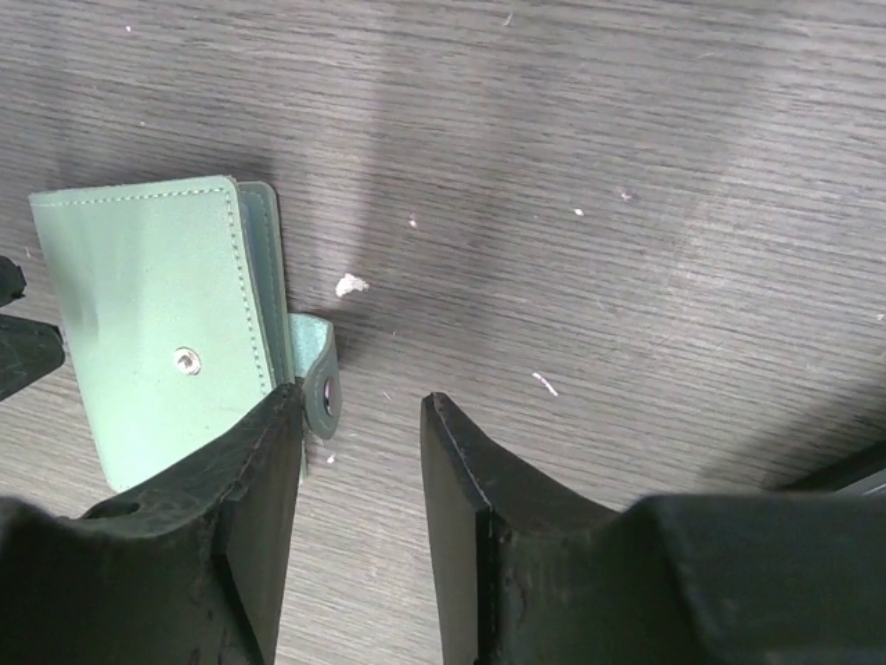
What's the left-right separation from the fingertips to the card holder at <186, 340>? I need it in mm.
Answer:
left by 52 mm
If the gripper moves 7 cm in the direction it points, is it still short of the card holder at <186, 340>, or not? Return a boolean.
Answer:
false
